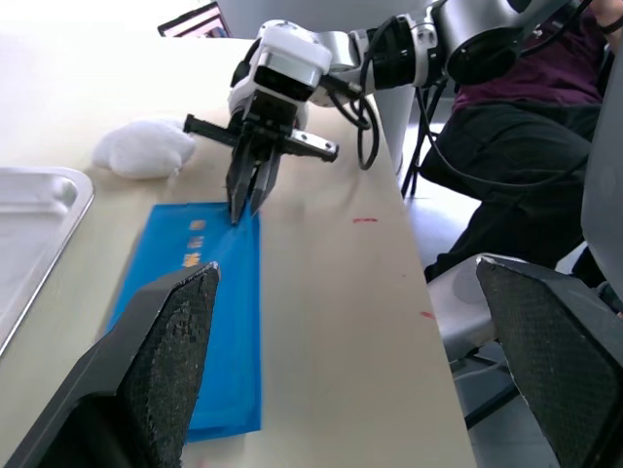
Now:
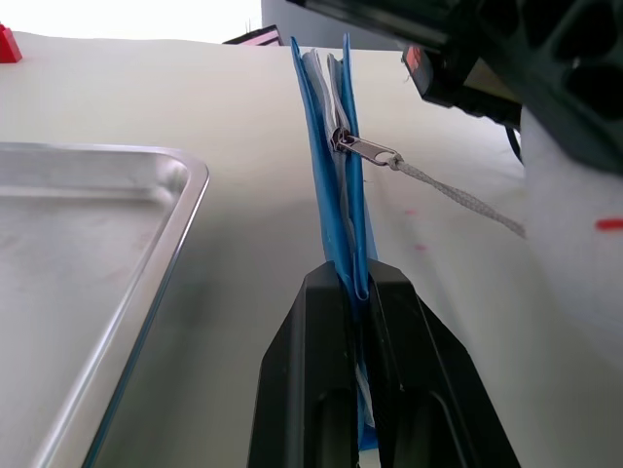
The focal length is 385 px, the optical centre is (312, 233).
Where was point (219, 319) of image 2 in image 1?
[90, 308]
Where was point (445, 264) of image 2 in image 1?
[268, 260]
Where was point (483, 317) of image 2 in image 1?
[278, 301]
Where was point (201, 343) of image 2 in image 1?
[73, 327]
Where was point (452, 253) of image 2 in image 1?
[277, 251]
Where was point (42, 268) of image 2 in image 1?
out of view
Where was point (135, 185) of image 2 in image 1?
[39, 200]
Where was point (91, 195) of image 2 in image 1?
[3, 209]
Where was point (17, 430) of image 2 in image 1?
out of view
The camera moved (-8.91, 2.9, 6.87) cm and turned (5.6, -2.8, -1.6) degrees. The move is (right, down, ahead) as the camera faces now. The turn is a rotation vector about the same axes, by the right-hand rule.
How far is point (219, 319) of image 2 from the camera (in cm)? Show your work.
In image 1: (90, 308)
Lens distortion: small
Without the rotation = (90, 308) rotated by (-5.6, 2.8, 1.6) degrees = (107, 339)
Shift in x = 107 − 219 = -112 px
Pixels from centre = 107 − 312 = -205 px
Depth = (focal length × move right − pixels from centre × move ahead) ÷ shift = (385 × (-8.91) − (-205) × 6.87) ÷ (-112) = (-3430.35 − (-1408.35)) ÷ (-112) = -2022 ÷ (-112) = 18.1 cm
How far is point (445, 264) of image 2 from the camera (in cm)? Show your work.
In image 1: (268, 260)
Lens distortion: small
Without the rotation = (268, 260) rotated by (-5.6, 2.8, 1.6) degrees = (285, 297)
Shift in x = 285 − 445 = -160 px
Pixels from centre = 285 − 312 = -27 px
Depth = (focal length × move right − pixels from centre × move ahead) ÷ shift = (385 × (-8.91) − (-27) × 6.87) ÷ (-160) = (-3430.35 − (-185.49)) ÷ (-160) = -3244.86 ÷ (-160) = 20.3 cm
